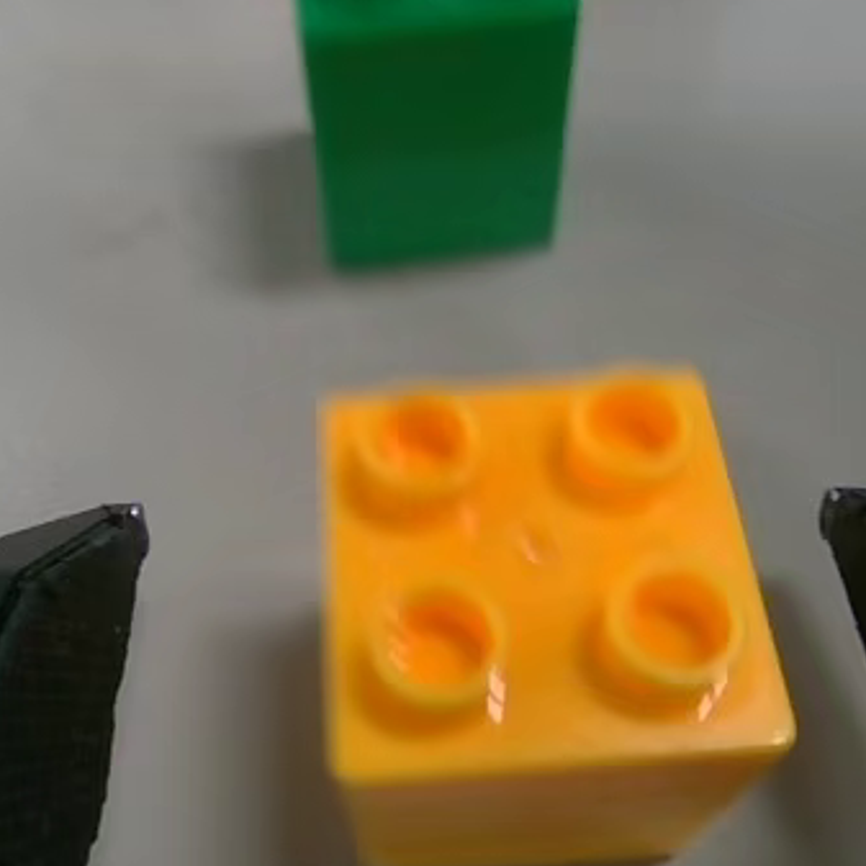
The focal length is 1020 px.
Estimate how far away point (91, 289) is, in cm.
13.1
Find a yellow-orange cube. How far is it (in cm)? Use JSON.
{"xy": [551, 618], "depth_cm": 7.8}
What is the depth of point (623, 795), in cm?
7.9
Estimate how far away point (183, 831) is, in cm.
9.4
